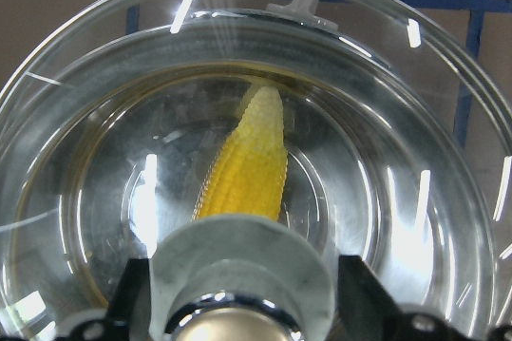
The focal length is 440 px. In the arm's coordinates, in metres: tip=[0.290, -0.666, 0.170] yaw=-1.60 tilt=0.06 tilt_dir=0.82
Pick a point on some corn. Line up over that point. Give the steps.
Corn: at (246, 165)
Going straight down, the gripper lands at: (243, 278)
Error right in the image ≈ 0.004 m
Error up in the image ≈ 0.028 m
Image right, in the arm's axes = (cos(yaw), sin(yaw)) = (cos(-1.60), sin(-1.60)) = (-0.029, -1.000)
Image up, in the arm's axes = (-sin(yaw), cos(yaw)) = (1.000, -0.029)
Move = error right × image right + error up × image up = 0.004 × (-0.029, -1.000) + 0.028 × (1.000, -0.029) = (0.028, -0.005) m
Target = tip + move = (0.290, -0.666) + (0.028, -0.005) = (0.318, -0.671) m
Distance to move = √(0.028² + (-0.005)²) = 0.028 m
Lined up to begin with (within 0.02 m)? 0.028 ≥ 0.02, so no
